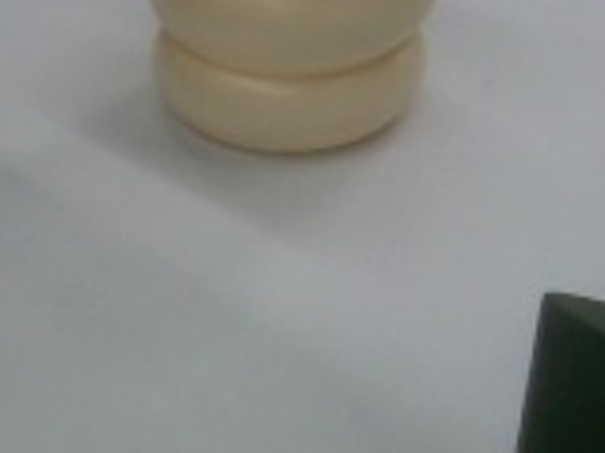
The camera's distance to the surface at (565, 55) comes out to 37.5 cm.
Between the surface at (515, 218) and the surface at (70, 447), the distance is 16.5 cm.
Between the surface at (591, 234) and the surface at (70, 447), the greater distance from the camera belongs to the surface at (591, 234).
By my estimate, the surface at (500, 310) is 25.9 cm from the camera.
